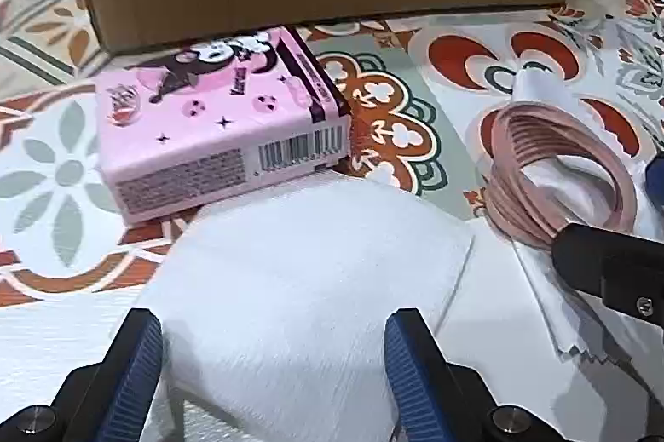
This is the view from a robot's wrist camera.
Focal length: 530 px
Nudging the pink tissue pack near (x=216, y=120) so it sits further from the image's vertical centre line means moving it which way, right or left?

left

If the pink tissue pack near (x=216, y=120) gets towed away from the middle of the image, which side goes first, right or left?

left

